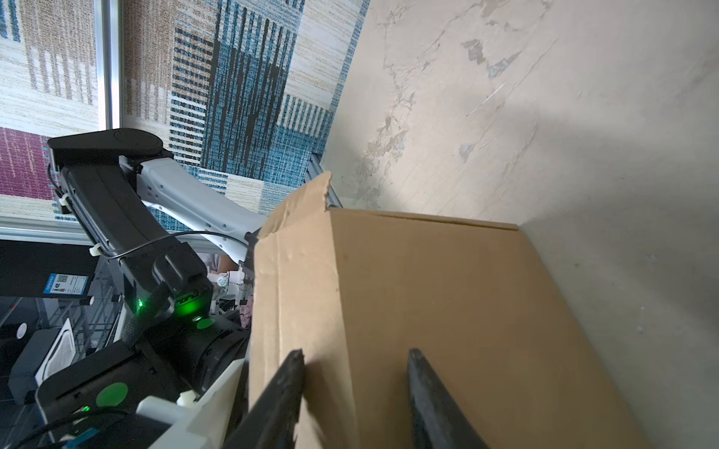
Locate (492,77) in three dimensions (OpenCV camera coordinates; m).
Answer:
(0.123, -0.122, 0.228)

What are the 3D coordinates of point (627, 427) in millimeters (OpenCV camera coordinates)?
(135, 96, 125)

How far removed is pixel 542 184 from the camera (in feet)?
0.597

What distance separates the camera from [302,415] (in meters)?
0.083

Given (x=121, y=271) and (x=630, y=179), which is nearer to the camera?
(x=630, y=179)

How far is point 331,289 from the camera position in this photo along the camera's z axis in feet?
0.302

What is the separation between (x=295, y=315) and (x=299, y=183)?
62.6 cm

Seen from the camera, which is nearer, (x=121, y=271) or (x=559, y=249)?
(x=559, y=249)

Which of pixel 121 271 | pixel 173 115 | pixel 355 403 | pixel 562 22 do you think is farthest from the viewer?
pixel 173 115

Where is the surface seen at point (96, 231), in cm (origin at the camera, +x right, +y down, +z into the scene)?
(-28.1, 1.0, 27.3)

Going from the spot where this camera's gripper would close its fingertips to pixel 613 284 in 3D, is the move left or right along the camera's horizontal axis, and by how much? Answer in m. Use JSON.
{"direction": "right", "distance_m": 0.148}

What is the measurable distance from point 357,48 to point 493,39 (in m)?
0.326

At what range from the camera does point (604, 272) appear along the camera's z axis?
14.8 cm

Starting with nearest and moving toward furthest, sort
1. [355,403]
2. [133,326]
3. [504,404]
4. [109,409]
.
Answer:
[355,403] → [504,404] → [109,409] → [133,326]

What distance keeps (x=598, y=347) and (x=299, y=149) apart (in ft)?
2.047

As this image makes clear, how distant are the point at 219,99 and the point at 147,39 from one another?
0.135 metres

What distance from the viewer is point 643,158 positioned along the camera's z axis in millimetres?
140

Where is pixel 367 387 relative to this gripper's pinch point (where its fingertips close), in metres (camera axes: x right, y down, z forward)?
(0.005, -0.003, -0.017)

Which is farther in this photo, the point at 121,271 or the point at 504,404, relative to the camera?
the point at 121,271

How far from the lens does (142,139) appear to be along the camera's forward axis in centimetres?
37.5

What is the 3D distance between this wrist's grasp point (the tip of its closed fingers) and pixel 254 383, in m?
0.045

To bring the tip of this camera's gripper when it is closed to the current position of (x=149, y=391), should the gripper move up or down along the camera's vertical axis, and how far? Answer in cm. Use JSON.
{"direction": "down", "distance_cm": 6.4}

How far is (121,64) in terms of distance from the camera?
1.434 feet

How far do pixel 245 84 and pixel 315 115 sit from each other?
0.161 metres

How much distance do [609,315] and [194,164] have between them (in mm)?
701

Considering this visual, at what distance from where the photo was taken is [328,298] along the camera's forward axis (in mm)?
91

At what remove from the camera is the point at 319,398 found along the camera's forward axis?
0.081 metres
